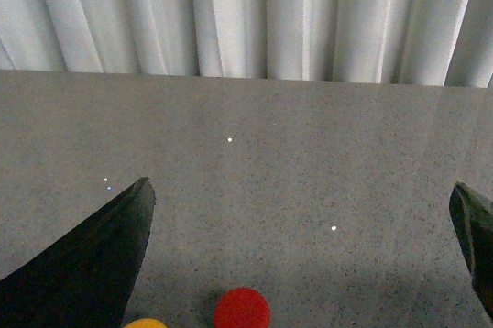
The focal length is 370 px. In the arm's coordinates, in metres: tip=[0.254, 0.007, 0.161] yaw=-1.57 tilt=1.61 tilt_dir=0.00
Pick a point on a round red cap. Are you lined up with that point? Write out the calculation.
Round red cap: at (240, 311)
Where the gripper would land, going straight down: below the picture
Gap right in the picture: about -0.022 m
Gap up in the picture: about 0.073 m
Picture right, in the arm's axes = (cos(yaw), sin(yaw)) = (cos(-1.57), sin(-1.57)) = (0.001, -1.000)
Picture up, in the arm's axes = (-sin(yaw), cos(yaw)) = (1.000, 0.001)
Move = gap right * picture right + gap up * picture up = -0.022 * (0.001, -1.000) + 0.073 * (1.000, 0.001) = (0.073, 0.022) m
Target = tip + move = (0.254, 0.007) + (0.073, 0.022) = (0.327, 0.029) m
Length of the move = sqrt(0.073^2 + 0.022^2) = 0.076 m
Lined up (within 0.02 m)? 0.076 >= 0.02, so no
